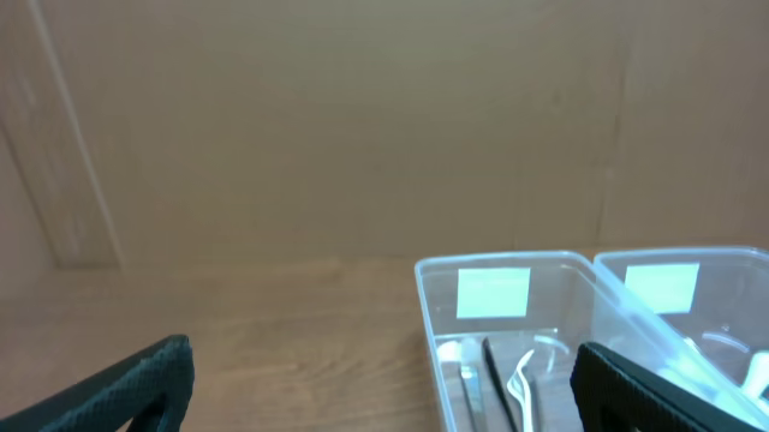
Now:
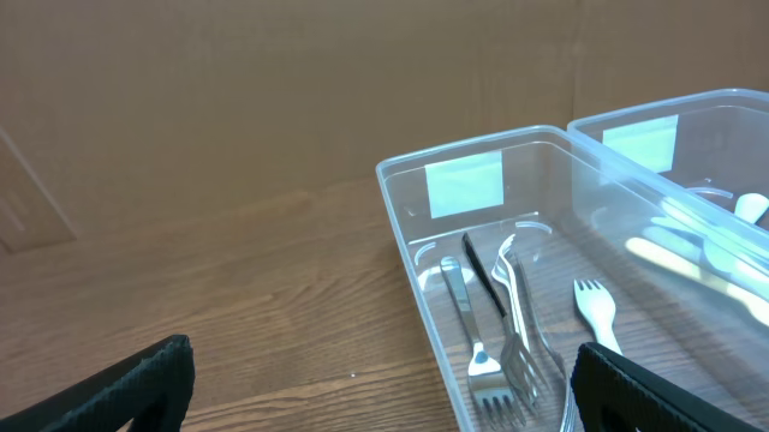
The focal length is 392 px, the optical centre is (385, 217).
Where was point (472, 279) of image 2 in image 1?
[488, 387]
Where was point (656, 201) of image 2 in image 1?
[672, 355]
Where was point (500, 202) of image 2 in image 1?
[522, 314]
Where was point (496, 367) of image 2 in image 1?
out of view
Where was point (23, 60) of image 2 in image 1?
[125, 111]
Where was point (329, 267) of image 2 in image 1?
[354, 346]
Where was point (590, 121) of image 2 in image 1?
[616, 256]
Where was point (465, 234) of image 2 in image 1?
[486, 339]
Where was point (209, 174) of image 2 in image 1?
[254, 230]
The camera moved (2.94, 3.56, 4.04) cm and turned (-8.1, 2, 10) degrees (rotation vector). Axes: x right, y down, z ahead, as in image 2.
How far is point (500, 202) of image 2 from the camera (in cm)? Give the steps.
In image 1: (522, 314)
Lens distortion: small
Without the rotation = (522, 314) rotated by (8.1, -2, -10) degrees = (514, 233)
Shift in y = 233 - 202 = 31 px
Pixels from centre = 233 - 217 = 16 px
Depth = (focal length * move down - pixels from centre * move ahead) / shift = (392 * 3.56 - 16 * 4.04) / 31 = (1395.52 - 64.64) / 31 = 1330.88 / 31 = 42.9 cm
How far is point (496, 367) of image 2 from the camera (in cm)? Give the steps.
In image 1: out of view, so can't triangulate
Depth by eye: about 27.5 cm
